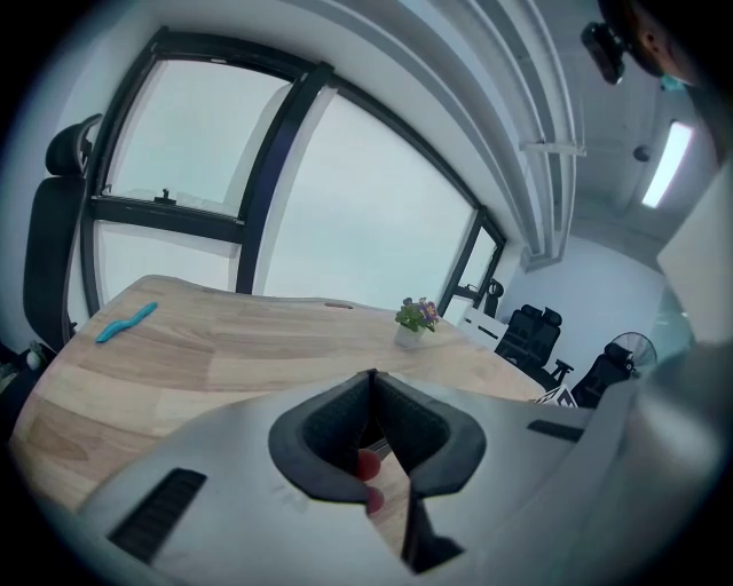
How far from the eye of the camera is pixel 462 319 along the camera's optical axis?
4.319 ft

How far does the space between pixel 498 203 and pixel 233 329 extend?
1884 mm

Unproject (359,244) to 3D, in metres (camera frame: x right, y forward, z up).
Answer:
(-0.064, 1.025, 0.277)

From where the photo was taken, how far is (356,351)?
0.430m

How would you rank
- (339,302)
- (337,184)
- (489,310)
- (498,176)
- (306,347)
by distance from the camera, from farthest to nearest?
(489,310)
(498,176)
(337,184)
(339,302)
(306,347)

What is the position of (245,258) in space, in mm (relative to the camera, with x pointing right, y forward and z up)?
(-542, 654, 139)

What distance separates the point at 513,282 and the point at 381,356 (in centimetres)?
249.9

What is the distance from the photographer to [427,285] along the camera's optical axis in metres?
1.512

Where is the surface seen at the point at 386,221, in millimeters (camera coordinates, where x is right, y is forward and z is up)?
(108, 1056, 438)

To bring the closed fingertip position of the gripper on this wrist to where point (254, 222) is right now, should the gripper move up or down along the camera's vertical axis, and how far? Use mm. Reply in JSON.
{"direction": "up", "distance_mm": 336}

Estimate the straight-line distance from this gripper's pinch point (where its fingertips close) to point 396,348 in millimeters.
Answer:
431

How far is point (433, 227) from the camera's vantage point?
1278mm

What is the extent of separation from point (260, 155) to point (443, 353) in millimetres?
1063

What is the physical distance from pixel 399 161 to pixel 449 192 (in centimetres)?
54.8

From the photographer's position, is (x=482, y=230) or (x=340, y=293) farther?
(x=482, y=230)

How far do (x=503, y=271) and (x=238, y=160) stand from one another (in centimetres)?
275.0

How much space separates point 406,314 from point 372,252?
678 mm

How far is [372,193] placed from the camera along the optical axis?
935 millimetres

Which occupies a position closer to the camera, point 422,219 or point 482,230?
point 422,219

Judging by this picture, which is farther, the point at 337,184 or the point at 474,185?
the point at 474,185

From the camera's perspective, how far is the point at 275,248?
79.9 centimetres

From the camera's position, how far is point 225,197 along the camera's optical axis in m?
0.572

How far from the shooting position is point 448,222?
1.341 m

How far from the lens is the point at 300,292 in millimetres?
959

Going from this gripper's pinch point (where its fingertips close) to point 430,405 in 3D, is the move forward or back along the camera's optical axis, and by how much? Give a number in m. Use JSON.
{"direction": "back", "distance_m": 0.048}

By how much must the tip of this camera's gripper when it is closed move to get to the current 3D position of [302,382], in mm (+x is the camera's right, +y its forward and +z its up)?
(-129, 169, -116)

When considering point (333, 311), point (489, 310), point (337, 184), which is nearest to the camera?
point (333, 311)
